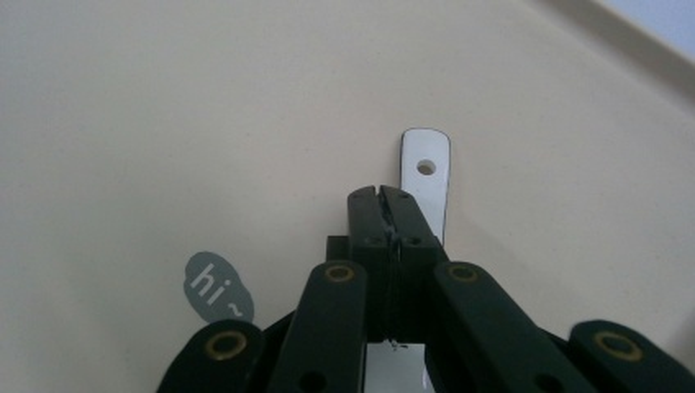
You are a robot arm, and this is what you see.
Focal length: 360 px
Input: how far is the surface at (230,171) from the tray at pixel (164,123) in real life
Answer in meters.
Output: 0.038 m
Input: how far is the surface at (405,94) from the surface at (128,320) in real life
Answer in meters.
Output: 0.132 m
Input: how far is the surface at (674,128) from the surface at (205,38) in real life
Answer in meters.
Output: 0.193 m
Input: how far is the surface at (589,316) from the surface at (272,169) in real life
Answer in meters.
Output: 0.119 m
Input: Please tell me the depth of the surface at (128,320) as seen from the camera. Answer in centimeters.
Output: 12.2 cm
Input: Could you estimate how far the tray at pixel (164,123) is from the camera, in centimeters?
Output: 14.7 cm
